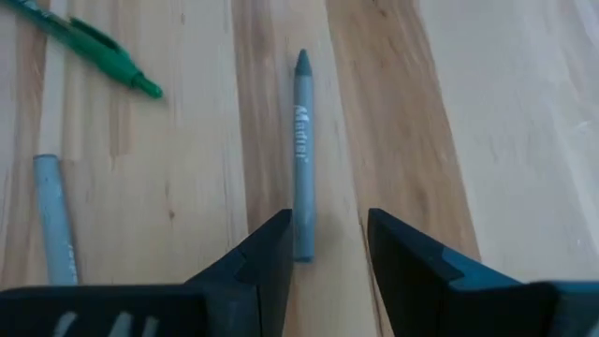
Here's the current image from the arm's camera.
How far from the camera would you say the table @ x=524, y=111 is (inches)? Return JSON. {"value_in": 5.0}
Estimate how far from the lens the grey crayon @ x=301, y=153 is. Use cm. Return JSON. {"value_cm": 12.1}
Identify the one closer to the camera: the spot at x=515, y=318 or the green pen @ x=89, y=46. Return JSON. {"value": "spot at x=515, y=318"}
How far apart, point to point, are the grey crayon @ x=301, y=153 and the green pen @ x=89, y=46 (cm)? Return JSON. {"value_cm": 10.4}
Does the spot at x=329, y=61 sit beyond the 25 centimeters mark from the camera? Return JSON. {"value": false}
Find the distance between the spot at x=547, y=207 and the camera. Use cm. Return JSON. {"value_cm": 11.8}
